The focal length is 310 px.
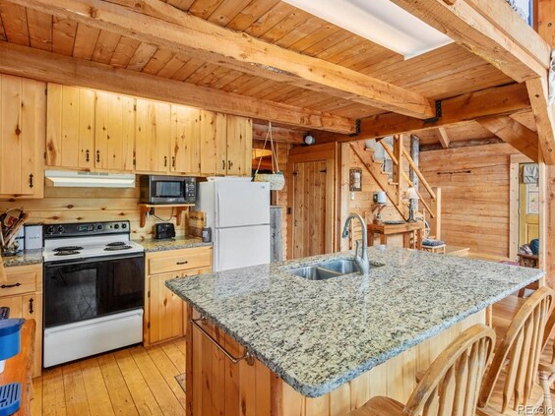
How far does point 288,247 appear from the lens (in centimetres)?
555

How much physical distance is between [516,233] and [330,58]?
5977 mm

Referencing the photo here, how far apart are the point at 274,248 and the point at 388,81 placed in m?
2.98

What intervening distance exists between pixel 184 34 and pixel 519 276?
2.40 m

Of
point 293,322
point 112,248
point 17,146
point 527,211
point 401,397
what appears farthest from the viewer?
point 527,211

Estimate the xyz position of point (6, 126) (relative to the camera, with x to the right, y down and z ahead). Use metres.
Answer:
(-2.01, -0.61, 2.26)

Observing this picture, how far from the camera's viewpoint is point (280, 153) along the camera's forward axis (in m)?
5.47

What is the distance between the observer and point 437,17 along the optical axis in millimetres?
1484

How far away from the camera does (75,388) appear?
2.26 m

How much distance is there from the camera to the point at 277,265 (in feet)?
6.94

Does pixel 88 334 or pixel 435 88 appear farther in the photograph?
pixel 435 88

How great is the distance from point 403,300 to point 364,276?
1.27ft

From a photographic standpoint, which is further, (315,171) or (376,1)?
(315,171)

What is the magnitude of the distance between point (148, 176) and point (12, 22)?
4.99 feet

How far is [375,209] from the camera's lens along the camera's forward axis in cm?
550

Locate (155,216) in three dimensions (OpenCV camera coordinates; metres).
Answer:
(-1.34, 0.10, 3.41)

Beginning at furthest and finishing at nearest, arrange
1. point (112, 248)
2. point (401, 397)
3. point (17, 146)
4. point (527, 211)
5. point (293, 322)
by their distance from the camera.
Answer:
point (527, 211) → point (112, 248) → point (17, 146) → point (401, 397) → point (293, 322)

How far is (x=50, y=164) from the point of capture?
2461mm

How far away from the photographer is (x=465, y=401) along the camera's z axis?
1036 millimetres

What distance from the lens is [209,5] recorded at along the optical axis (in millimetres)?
1702

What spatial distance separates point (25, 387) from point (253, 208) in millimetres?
2530

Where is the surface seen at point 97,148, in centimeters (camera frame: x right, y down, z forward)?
(-156, -51, 267)

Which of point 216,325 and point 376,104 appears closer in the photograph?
point 216,325
